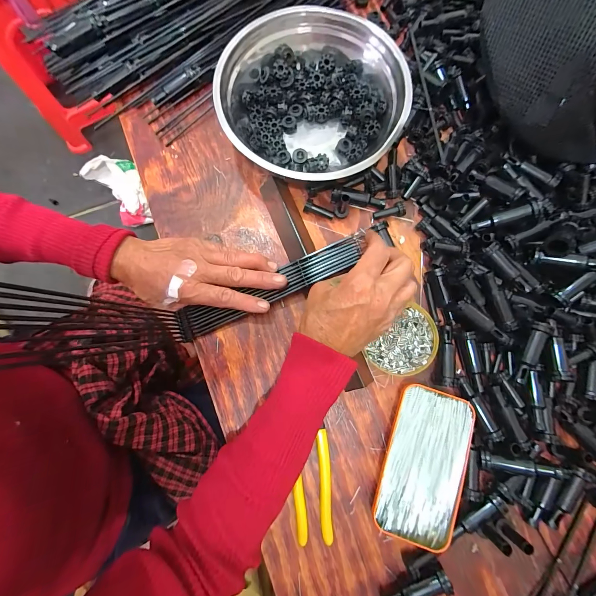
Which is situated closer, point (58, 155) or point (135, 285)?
point (135, 285)

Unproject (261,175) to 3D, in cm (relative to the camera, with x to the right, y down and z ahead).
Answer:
(-4.8, -15.9, 37.5)

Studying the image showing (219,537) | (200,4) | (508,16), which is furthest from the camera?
(200,4)

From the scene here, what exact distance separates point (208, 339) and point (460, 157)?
0.387 meters

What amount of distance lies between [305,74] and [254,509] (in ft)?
1.623

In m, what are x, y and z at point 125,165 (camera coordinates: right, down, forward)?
(-0.657, -0.505, 1.102)

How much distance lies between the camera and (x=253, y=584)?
463mm

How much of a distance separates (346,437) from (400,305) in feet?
0.506

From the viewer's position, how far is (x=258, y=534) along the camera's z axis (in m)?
0.247

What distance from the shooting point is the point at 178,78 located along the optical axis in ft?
1.252

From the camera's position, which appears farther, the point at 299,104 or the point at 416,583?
the point at 299,104

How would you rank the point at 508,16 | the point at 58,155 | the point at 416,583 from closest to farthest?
the point at 416,583
the point at 508,16
the point at 58,155

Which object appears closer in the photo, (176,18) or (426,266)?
(426,266)

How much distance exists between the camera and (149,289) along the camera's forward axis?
12.26 inches

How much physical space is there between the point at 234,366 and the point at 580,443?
0.377m

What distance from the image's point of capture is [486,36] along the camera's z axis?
0.321 m

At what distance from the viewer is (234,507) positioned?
9.42 inches

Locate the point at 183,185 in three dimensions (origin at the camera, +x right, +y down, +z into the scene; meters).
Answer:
(-0.147, -0.145, 0.371)

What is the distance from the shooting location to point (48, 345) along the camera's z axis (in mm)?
411

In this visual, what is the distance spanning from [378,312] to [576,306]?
24.9 cm

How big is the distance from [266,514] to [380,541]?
133 mm

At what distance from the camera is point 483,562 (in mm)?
290

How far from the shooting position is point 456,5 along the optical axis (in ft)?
1.301
